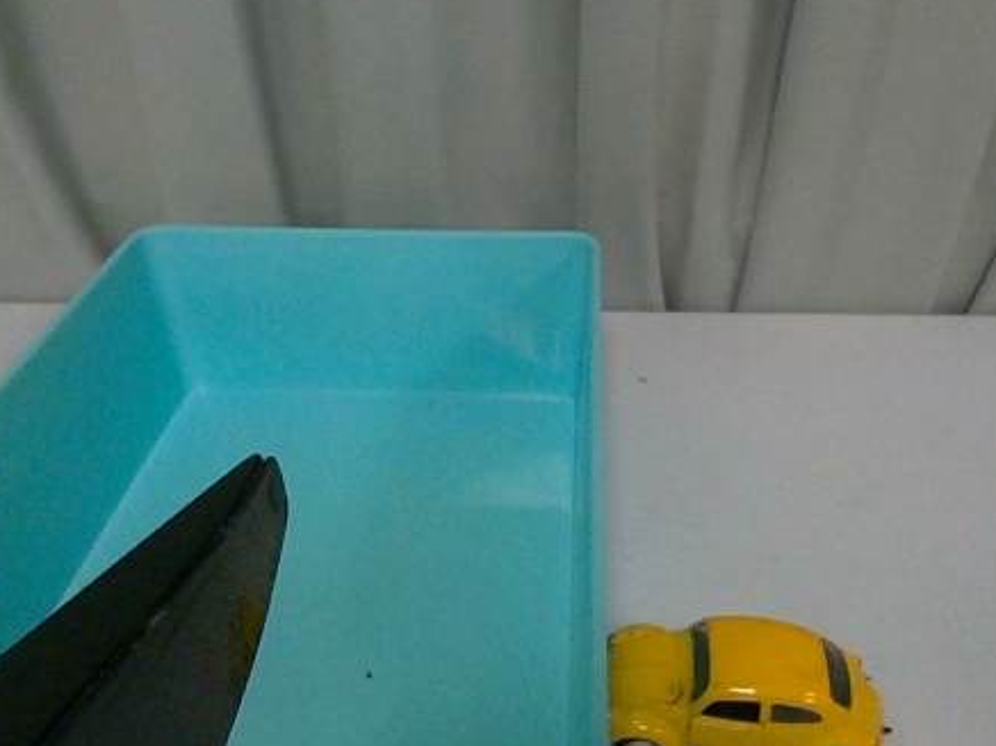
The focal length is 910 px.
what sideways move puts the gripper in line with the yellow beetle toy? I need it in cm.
5.6 centimeters to the right
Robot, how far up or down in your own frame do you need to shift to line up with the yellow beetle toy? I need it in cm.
21.3 centimeters down
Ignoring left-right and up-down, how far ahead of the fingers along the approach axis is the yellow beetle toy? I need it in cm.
roughly 12.0 centimeters
